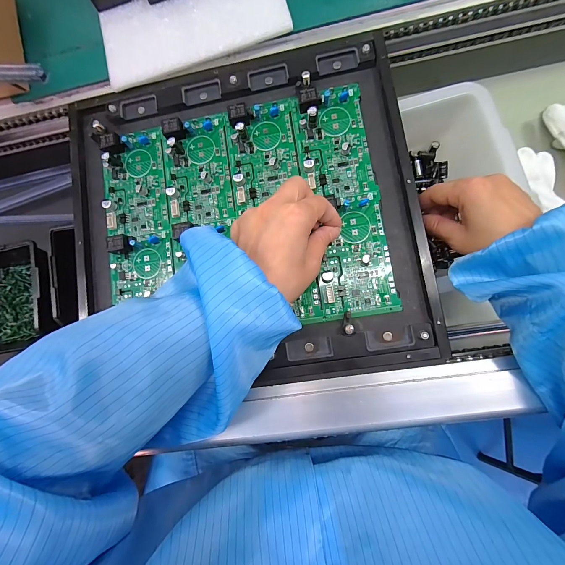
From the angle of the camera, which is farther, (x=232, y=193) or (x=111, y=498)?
(x=232, y=193)

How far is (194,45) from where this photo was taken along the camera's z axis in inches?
11.68

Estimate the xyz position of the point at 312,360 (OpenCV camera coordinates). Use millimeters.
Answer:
(27, 71, 262)

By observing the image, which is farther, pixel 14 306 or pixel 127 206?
pixel 14 306

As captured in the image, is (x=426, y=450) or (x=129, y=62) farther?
(x=426, y=450)

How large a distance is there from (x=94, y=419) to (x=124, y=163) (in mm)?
263

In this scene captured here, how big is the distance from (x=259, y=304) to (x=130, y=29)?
0.343 meters

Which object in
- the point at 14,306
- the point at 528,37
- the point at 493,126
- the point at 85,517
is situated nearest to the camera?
the point at 85,517

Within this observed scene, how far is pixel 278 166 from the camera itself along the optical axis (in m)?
0.295

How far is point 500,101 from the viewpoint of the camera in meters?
0.396

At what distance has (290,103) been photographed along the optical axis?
0.980ft

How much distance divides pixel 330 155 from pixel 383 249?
10.9 centimetres

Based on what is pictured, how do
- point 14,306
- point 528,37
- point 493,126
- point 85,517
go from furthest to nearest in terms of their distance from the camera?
point 14,306, point 528,37, point 493,126, point 85,517

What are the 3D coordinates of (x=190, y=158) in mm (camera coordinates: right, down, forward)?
(-98, -131, 306)

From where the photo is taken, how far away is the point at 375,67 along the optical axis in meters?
0.291

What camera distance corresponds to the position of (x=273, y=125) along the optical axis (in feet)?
0.981

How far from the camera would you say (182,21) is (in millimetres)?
303

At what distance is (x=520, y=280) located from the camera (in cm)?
21.1

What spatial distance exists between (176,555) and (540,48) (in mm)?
605

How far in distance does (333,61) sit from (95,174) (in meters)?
0.285

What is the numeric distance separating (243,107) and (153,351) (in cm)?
24.9

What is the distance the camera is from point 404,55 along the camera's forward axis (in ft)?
1.081

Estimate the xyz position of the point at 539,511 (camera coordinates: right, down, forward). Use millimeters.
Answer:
(219, 195, 246)
